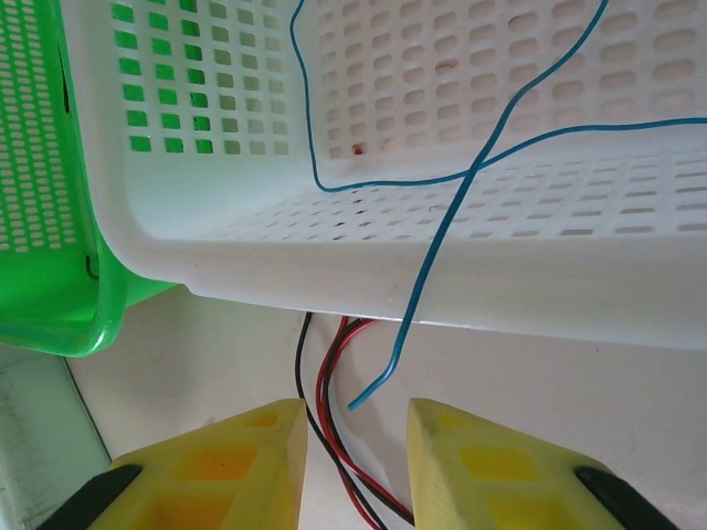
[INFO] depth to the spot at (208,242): 14.7 cm
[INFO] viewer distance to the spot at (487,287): 8.8 cm
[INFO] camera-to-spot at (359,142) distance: 21.6 cm
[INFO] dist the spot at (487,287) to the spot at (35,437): 51.3 cm
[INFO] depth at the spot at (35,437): 43.0 cm
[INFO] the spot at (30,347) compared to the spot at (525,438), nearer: the spot at (525,438)
